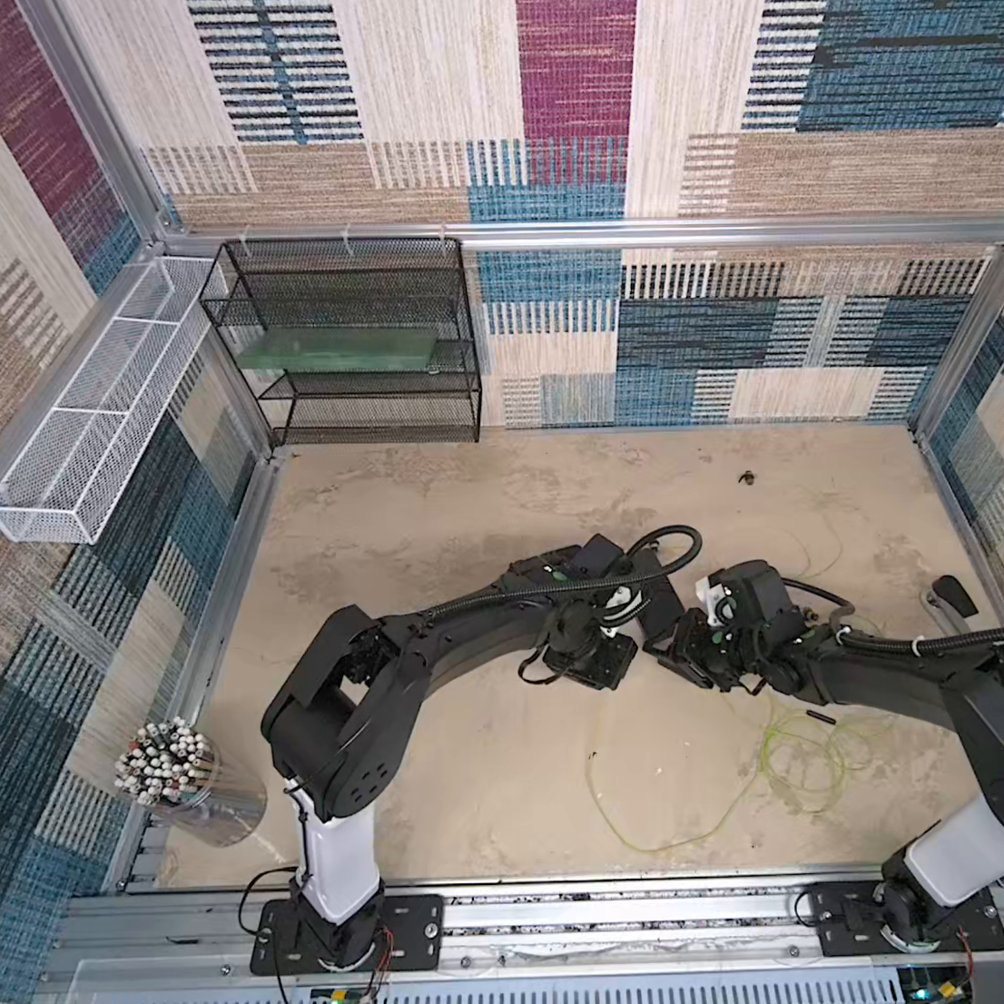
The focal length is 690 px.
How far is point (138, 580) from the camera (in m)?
0.911
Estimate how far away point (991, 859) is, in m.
0.553
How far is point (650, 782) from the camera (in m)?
0.856
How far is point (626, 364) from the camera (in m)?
1.172
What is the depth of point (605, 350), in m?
1.150
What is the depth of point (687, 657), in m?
0.813
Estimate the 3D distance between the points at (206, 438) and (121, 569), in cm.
28.9
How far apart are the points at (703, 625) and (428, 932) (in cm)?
45.7
